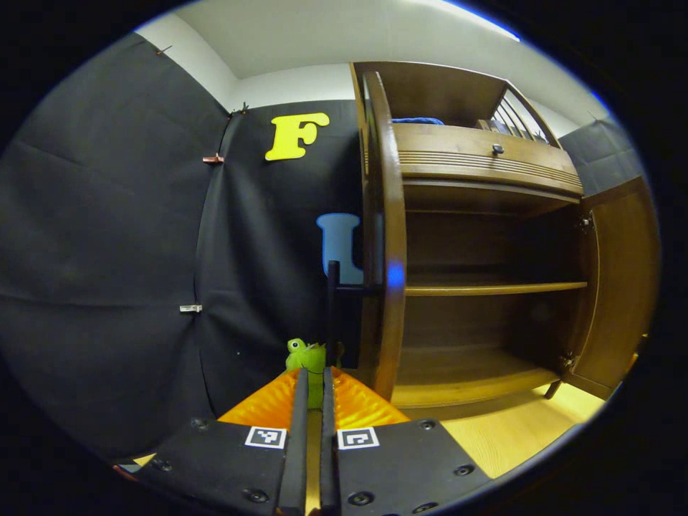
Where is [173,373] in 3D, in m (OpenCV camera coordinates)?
(-0.605, 0.488, 0.561)

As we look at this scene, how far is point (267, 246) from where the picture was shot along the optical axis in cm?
88.5

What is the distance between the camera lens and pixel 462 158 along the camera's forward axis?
1.248 ft

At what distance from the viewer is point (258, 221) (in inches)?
34.82

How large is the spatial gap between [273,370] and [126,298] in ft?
2.248

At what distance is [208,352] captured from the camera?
76.8 centimetres

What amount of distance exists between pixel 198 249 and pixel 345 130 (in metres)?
0.881

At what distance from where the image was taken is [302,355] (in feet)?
1.602

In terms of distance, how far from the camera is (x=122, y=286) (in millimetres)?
417

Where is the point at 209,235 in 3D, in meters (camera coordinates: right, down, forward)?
(-0.540, -0.107, 0.809)

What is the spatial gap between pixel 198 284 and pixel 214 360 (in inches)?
15.31

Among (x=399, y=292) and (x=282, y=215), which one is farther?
(x=282, y=215)

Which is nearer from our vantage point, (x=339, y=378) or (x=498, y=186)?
(x=339, y=378)

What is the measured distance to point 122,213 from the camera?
41.0 centimetres

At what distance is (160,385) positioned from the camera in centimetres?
47.7

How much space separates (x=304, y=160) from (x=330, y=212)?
300mm

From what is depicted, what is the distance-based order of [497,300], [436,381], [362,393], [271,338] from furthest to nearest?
[271,338] > [497,300] > [436,381] > [362,393]
